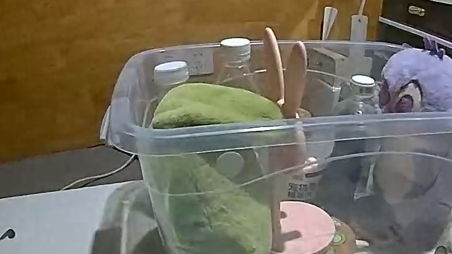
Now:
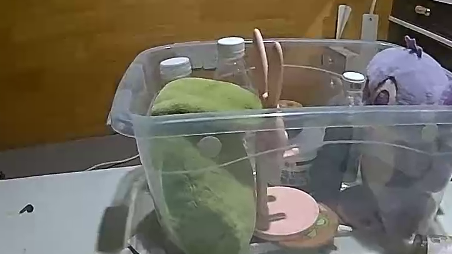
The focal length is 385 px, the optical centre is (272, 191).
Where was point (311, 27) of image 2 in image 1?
[296, 29]
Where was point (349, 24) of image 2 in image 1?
[335, 26]
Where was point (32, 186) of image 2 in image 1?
[13, 208]
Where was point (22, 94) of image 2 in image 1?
out of view
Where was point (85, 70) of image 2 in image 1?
[62, 80]
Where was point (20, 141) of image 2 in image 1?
out of view
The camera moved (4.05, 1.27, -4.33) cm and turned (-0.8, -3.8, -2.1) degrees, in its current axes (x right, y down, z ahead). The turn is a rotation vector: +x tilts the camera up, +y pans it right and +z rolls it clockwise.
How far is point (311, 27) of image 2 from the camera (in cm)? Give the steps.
Same point in image 1: (296, 29)
Lens distortion: too large to triangulate
Depth ≈ 111.1 cm
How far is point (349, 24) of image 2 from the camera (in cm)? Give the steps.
Same point in image 1: (335, 26)
Lens distortion: too large to triangulate
Depth ≈ 108.7 cm
